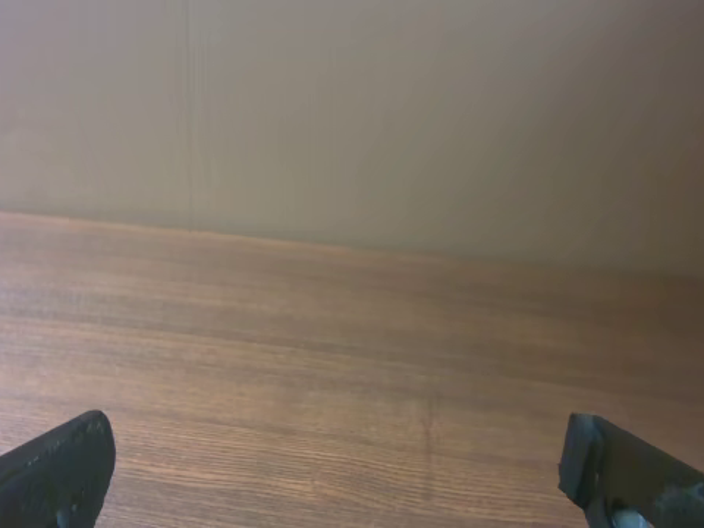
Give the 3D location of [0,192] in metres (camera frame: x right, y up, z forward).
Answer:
(-0.478, 0.097, 0.635)

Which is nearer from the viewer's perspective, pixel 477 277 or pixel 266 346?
pixel 266 346

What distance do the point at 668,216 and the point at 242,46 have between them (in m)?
0.580

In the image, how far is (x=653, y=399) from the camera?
0.411 metres

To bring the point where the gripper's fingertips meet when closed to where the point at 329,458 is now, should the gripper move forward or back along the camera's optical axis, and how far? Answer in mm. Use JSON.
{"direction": "forward", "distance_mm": 225}

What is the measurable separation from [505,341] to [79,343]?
0.392 metres

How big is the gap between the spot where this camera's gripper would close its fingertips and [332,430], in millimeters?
264

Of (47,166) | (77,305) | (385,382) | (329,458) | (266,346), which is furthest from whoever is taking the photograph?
(47,166)

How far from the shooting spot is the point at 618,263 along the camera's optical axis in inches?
25.79

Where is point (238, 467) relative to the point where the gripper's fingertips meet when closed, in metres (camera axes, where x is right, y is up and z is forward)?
(-0.072, -0.097, 0.212)

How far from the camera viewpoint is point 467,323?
1.624 feet

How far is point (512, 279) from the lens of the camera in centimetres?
60.1

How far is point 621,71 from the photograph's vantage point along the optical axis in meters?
0.551

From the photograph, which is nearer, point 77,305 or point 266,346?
point 266,346

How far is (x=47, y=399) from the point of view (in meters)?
0.341

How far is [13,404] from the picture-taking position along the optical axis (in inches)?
13.18

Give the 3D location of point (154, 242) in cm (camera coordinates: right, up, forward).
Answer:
(-24.8, 2.7, 59.2)

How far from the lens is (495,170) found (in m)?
0.606

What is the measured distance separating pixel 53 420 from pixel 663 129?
2.274 feet

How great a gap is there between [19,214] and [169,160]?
8.81 inches

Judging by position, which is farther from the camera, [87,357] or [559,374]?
[559,374]

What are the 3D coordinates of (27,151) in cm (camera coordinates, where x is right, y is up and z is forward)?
(-42.5, 14.7, 61.0)

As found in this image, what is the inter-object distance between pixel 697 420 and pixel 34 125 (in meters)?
0.781

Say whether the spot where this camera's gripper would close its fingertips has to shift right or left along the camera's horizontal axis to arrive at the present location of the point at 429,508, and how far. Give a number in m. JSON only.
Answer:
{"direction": "right", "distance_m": 0.049}

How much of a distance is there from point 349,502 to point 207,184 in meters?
0.457

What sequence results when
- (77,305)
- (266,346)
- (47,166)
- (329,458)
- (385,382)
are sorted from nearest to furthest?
(329,458)
(385,382)
(266,346)
(77,305)
(47,166)

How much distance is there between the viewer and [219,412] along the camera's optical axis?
347mm
